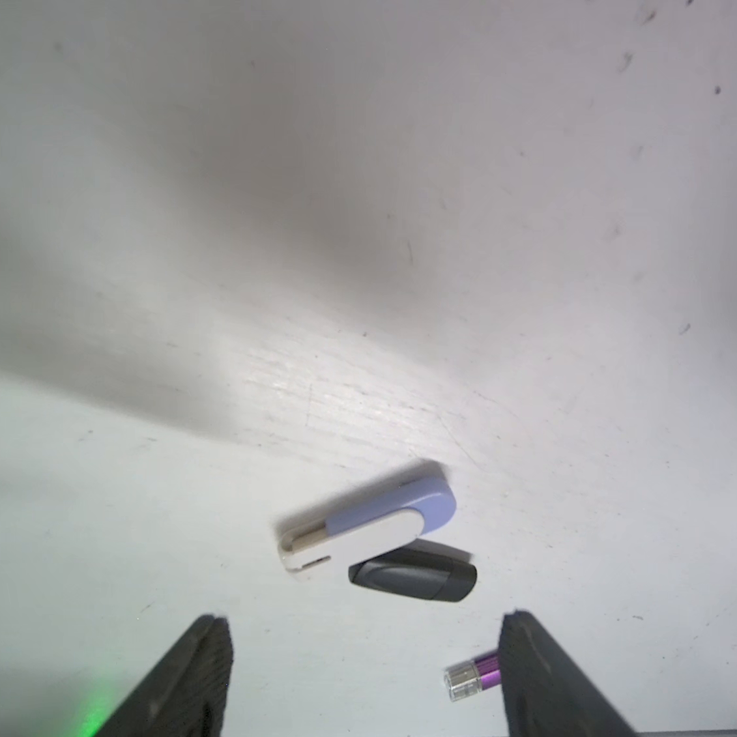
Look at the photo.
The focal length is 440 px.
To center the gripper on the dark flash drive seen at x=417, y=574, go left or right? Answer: right
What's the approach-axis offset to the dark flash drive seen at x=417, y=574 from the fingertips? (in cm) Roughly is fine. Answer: 5
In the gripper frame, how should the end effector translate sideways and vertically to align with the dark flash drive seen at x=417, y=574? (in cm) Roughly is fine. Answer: 2 right, 4 down
